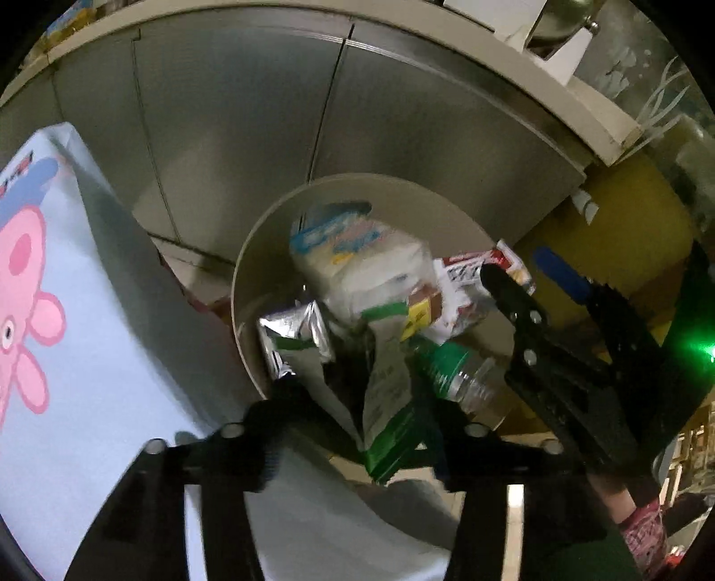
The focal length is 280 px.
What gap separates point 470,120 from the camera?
25.8cm

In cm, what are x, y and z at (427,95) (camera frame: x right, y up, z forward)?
(9.0, 25.5, 24.7)

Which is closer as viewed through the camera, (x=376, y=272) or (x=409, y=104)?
(x=376, y=272)

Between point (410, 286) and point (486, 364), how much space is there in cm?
7.2

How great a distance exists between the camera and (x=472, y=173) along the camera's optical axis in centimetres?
32.8

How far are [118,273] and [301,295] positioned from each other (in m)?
0.12

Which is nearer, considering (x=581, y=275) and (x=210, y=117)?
(x=581, y=275)

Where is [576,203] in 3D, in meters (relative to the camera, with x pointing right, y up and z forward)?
(0.348, 0.162, 0.298)

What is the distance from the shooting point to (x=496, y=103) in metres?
0.22

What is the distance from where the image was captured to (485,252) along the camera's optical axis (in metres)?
0.20

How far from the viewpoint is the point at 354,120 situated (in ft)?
1.00

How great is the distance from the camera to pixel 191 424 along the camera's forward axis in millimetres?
82

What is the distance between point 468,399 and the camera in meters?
0.16

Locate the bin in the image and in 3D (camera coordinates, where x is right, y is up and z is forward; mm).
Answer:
(250, 286), at (-62, 13, 159)

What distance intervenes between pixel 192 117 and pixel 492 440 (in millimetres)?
537

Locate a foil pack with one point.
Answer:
(295, 335)

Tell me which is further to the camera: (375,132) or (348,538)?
(375,132)

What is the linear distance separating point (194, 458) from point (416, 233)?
0.24 meters

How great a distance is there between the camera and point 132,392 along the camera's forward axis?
3.10 inches
